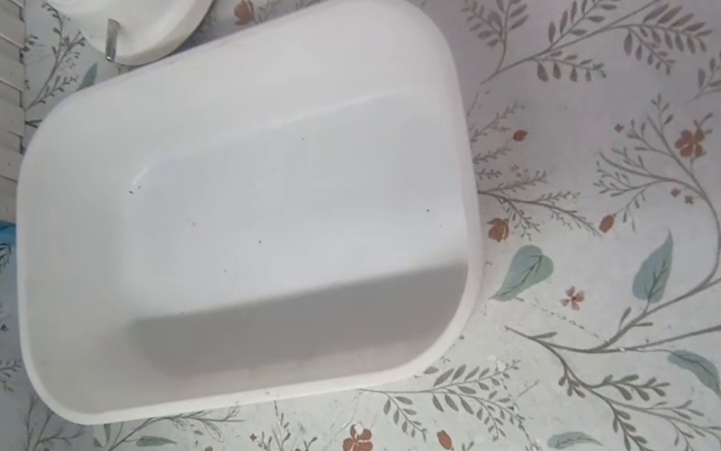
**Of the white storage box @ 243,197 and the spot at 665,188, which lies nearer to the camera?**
The spot at 665,188.

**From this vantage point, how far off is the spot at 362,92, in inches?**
12.0 in.

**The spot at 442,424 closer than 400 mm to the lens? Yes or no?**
Yes.

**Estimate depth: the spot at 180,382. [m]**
0.323 m.

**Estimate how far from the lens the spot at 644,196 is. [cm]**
24.7 cm.

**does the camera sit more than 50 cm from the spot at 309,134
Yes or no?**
No.

